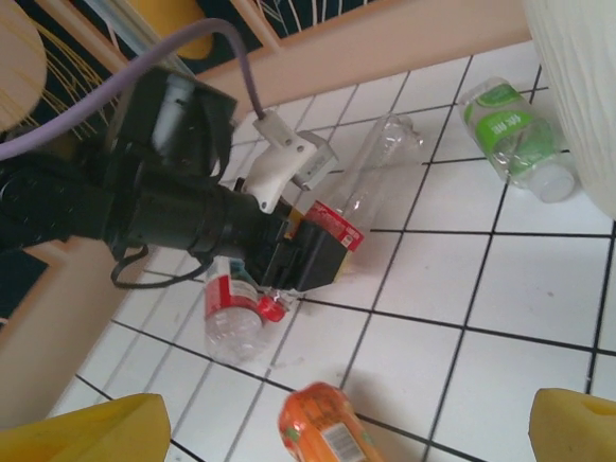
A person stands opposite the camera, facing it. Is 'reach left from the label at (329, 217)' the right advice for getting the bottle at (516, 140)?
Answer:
Yes
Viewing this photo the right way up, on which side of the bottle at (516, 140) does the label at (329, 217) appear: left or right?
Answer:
Left
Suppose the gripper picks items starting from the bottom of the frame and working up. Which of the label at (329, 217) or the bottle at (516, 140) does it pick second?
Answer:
The bottle
